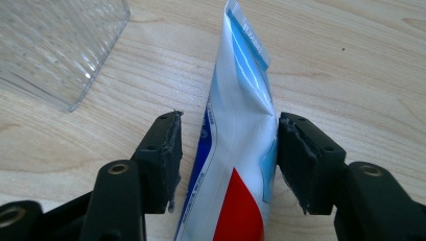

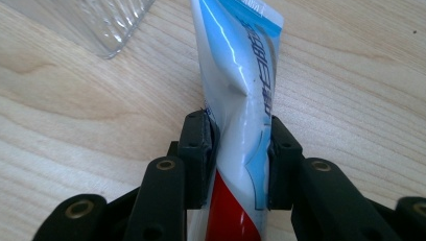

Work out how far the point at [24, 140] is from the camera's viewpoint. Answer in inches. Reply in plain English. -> Approximately 4.5 in.
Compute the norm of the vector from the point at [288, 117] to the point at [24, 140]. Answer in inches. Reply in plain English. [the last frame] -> 5.4 in or so.
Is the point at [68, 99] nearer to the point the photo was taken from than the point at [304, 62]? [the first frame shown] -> Yes.
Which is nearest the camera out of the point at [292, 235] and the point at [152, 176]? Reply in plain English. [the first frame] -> The point at [152, 176].
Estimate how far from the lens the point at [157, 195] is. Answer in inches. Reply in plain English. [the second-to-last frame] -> Around 3.0 in.
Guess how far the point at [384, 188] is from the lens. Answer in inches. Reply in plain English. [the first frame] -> I'd say 2.4 in.
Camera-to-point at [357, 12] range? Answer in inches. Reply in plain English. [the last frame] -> Looks like 5.2 in.
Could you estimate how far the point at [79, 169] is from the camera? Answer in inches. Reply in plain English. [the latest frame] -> About 4.5 in.
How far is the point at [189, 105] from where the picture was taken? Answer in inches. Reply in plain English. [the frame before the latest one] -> Approximately 5.3 in.
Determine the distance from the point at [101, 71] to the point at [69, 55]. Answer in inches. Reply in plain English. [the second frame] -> Best guess: 0.8 in.
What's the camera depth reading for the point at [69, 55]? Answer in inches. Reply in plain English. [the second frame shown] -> 4.8 in or so.
